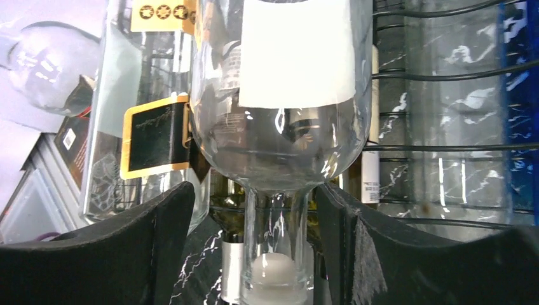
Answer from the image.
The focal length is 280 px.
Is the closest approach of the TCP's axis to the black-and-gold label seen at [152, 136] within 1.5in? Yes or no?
no
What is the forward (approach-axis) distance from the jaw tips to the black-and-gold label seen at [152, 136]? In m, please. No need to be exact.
0.03m
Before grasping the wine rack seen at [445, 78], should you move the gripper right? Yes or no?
yes
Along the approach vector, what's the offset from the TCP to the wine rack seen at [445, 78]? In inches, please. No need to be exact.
5in
